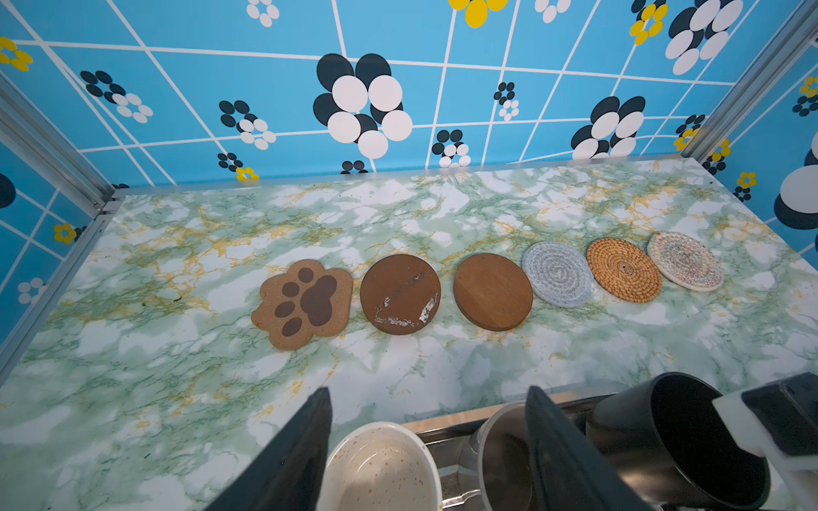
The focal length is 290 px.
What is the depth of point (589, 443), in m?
0.070
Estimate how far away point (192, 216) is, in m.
0.458
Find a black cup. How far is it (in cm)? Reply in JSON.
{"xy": [688, 456], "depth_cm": 25.3}
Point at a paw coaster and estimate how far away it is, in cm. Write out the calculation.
Location: (302, 309)
Endpoints: (289, 349), (318, 261)
Size in pixels = sqrt((318 - 289)**2 + (349 - 261)**2) = 93 px
Real size ~ 11.5 cm
Depth = focal length * real size / size in pixels = 290 * 11.5 / 93 = 35.9 cm
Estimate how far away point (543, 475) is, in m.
0.080
